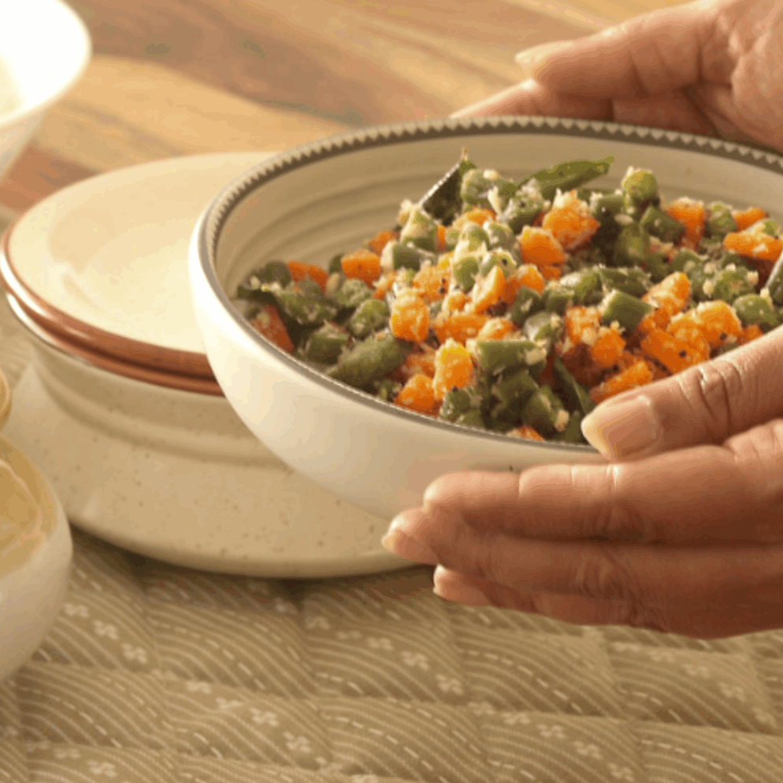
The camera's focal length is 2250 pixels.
width of the chopped green bean at (x=370, y=360)? [cm] Around 1.0 centimeters across.
I'd like the real length of the chopped green bean at (x=370, y=360), please. [cm] Roughly 2.0 centimeters.
What's the camera depth reading for the chopped green bean at (x=370, y=360)? [cm] 55.7 centimeters, roughly.
